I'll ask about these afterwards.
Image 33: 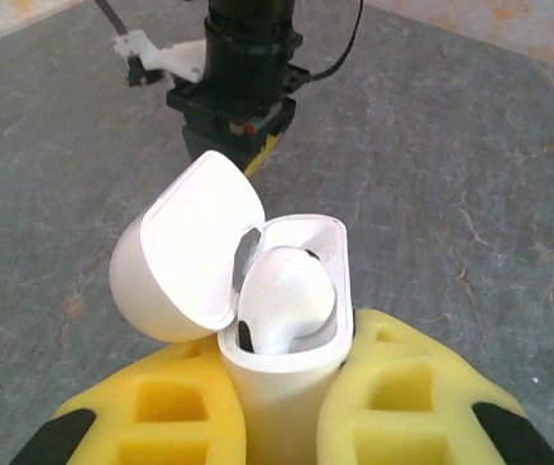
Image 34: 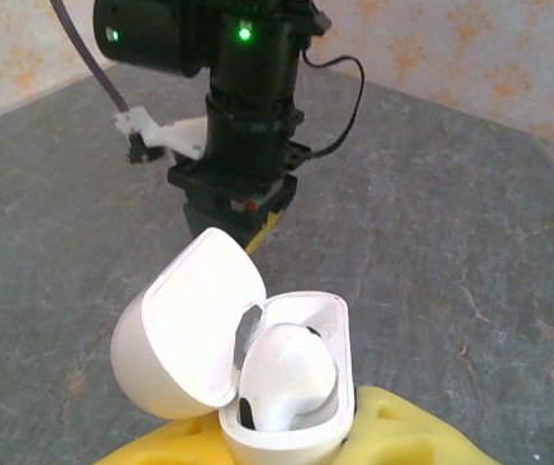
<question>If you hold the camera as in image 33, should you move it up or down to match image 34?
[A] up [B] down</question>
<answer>A</answer>
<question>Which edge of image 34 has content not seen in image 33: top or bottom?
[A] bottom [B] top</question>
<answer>B</answer>
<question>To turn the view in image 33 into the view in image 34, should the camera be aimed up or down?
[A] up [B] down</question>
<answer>A</answer>
